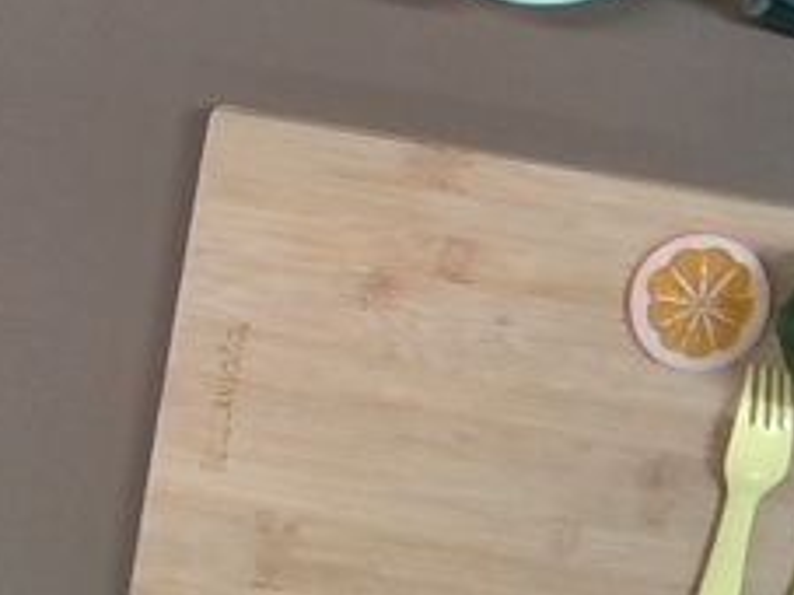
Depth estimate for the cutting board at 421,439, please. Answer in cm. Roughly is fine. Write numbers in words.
Fifty-seven centimetres.

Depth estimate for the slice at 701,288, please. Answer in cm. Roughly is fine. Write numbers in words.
Fifty-five centimetres.

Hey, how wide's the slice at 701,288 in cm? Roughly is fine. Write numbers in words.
Six centimetres.

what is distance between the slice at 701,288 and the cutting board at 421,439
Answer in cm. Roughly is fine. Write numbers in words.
Thirteen centimetres.

